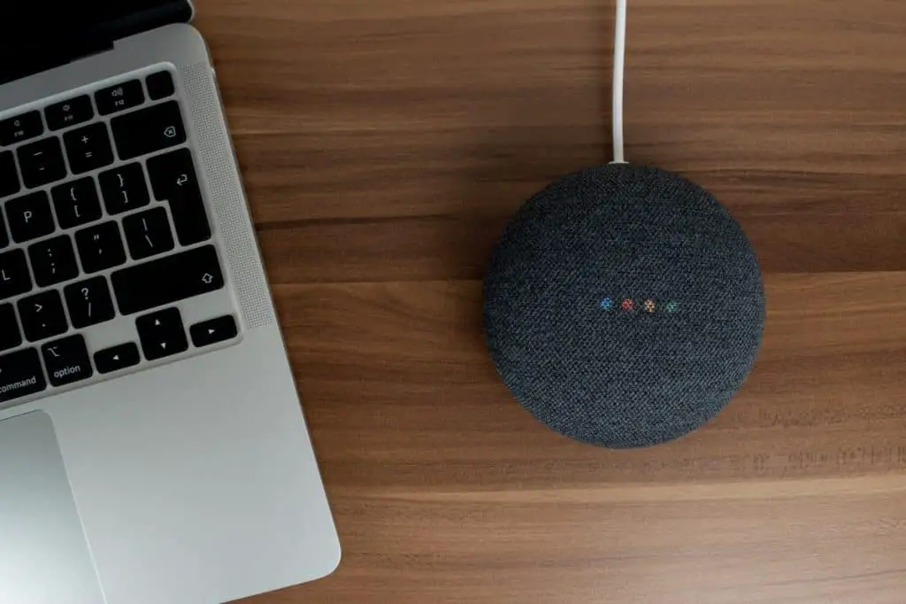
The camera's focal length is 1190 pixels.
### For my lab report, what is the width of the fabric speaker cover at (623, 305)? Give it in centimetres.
9.8 centimetres

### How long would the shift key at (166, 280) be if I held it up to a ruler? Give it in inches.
1.6 inches

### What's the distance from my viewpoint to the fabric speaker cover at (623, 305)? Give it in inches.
16.1 inches

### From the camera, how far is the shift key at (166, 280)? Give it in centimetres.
45.3 centimetres

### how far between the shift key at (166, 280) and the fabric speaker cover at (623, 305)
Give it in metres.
0.173 metres

